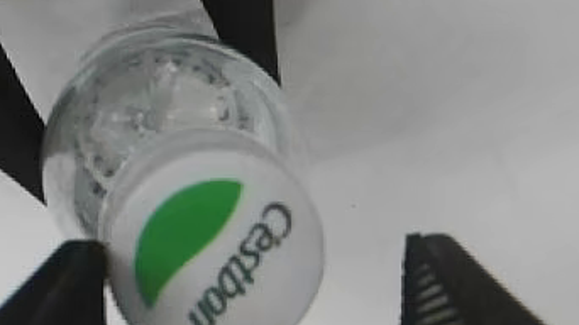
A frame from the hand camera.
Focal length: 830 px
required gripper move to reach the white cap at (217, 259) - Left: 1cm, up: 1cm, back: 1cm
